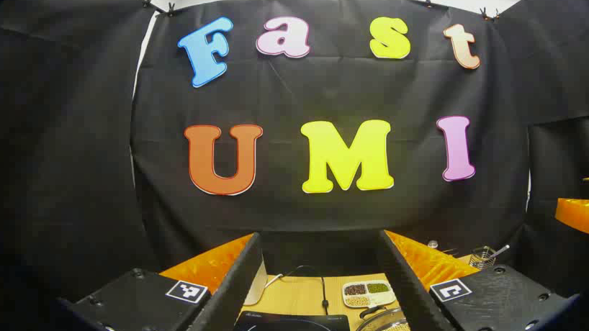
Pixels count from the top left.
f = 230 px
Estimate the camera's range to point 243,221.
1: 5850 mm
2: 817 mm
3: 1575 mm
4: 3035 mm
2: 817 mm

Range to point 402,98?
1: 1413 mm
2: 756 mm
2: 756 mm

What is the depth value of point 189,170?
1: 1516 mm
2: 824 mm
2: 824 mm

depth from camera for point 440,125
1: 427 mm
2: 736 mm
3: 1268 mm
2: 736 mm

